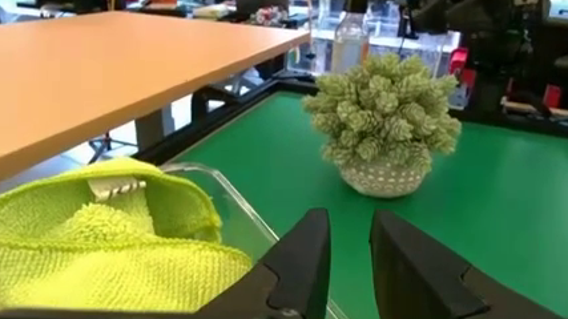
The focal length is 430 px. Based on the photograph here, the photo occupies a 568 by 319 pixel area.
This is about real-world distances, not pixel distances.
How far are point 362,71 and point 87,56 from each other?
679mm

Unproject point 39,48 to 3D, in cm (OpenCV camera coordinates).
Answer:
(-52.4, -23.9, 93.0)

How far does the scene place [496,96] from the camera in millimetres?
669

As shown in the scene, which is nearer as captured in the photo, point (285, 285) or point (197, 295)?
point (285, 285)

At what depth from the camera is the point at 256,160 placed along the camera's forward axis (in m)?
0.528

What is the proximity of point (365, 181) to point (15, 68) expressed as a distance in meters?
0.686

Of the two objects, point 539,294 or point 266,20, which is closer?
point 539,294

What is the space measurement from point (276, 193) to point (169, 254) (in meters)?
0.310

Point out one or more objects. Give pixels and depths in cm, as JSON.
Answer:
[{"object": "towel", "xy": [108, 257], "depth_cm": 14.8}]

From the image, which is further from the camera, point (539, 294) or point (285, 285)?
point (539, 294)

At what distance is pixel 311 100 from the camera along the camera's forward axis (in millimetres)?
431

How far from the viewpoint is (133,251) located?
14.8cm

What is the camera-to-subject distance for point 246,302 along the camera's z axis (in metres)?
0.062

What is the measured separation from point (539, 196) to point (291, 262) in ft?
1.617

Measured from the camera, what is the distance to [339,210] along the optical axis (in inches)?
16.89

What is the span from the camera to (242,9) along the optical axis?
7.539 feet

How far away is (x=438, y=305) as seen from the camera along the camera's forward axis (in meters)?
0.061

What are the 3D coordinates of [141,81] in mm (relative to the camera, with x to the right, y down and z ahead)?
(-241, -132, 735)
